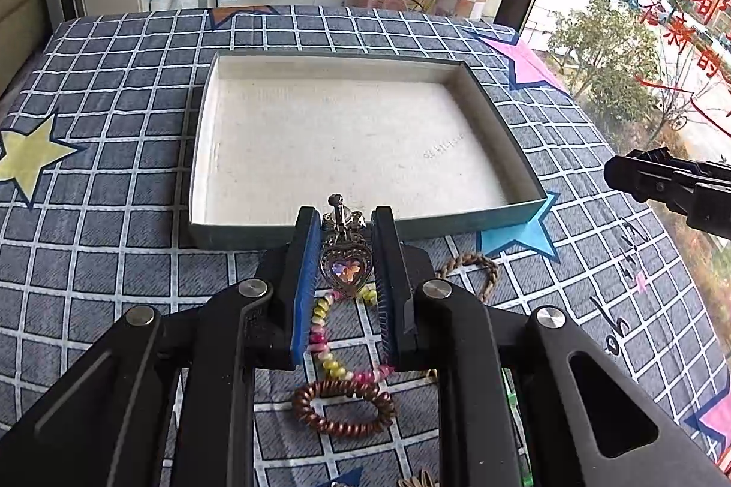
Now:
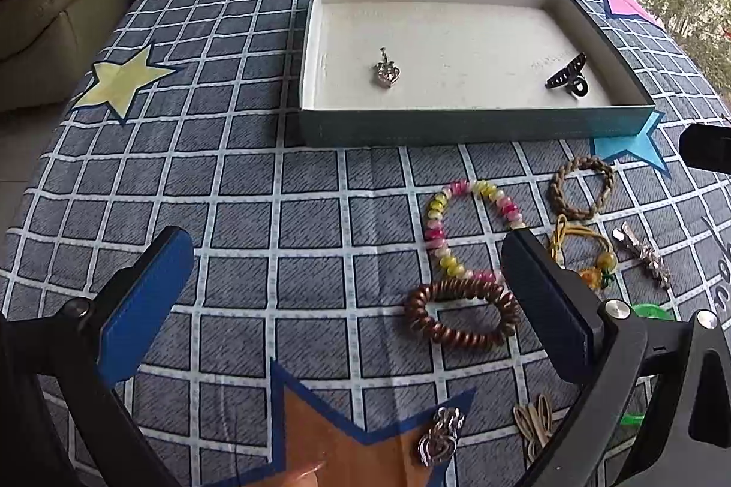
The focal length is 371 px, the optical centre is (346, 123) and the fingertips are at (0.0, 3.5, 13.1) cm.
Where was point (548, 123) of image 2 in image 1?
[433, 226]
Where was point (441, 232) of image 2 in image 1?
[323, 337]
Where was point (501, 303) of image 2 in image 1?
[377, 401]
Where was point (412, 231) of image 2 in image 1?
[298, 335]
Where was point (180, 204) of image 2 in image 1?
[88, 301]
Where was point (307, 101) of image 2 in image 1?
[198, 202]
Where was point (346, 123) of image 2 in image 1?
[233, 234]
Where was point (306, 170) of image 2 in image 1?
[200, 274]
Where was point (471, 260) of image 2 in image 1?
[352, 361]
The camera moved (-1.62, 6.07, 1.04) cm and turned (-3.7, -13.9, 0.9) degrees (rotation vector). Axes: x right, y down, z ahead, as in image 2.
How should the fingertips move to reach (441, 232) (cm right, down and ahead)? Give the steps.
Match in image 1: (323, 337)
Lens distortion: too large to triangulate
Estimated depth ≈ 20.5 cm
Right of the camera ≈ 5.5 cm
Down from the camera ≈ 6.4 cm
From the fingertips = (right, down, depth) − fingertips = (5.5, 6.4, 20.5) − (0.0, 3.5, 13.1) = (5.5, 2.9, 7.4) cm
Between the fingers? no
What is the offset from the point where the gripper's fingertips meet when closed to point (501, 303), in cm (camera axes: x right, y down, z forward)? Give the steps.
Match in image 1: (377, 401)
Lens distortion: too large to triangulate
Estimated depth ≈ 16.6 cm
Right of the camera ≈ 8.1 cm
Down from the camera ≈ 9.4 cm
From the fingertips = (right, down, depth) − fingertips = (8.1, 9.4, 16.6) − (0.0, 3.5, 13.1) = (8.1, 5.9, 3.5) cm
Between the fingers? no
